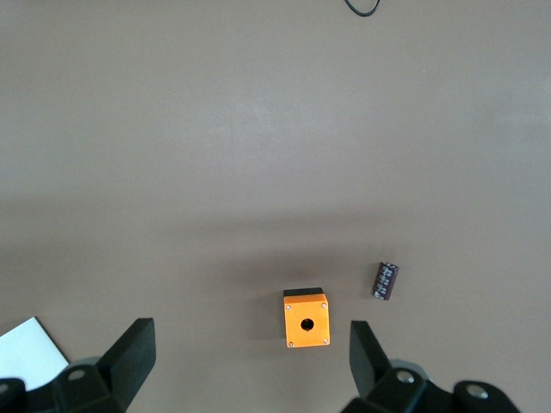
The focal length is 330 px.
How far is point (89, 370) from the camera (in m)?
0.11
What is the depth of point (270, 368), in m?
0.63
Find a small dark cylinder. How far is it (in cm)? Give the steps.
Pixel: (384, 281)
Opposite edges: (380, 298), (390, 263)
Size in pixels = sqrt((390 - 380)**2 + (298 - 263)**2) = 36 px
Physical size ~ 6.4 cm
Depth = focal length * physical size / size in pixels = 330 * 6.4 / 36 = 58.7 cm
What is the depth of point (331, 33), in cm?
55.0
